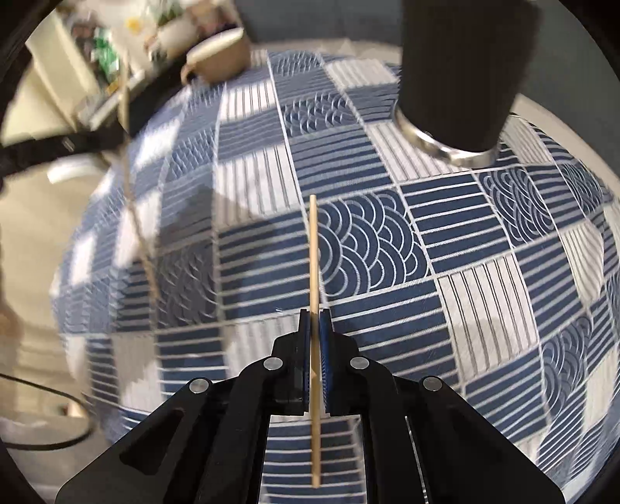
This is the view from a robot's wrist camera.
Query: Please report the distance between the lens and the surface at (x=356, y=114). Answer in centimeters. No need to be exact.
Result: 20cm
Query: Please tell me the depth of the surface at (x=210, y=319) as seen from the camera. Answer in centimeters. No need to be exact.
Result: 16cm
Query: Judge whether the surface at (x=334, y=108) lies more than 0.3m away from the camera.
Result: no
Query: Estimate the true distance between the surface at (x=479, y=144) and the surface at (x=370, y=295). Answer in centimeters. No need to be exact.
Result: 17cm
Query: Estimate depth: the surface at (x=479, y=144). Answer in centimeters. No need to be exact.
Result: 15cm
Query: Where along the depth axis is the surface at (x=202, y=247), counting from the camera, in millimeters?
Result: 183mm
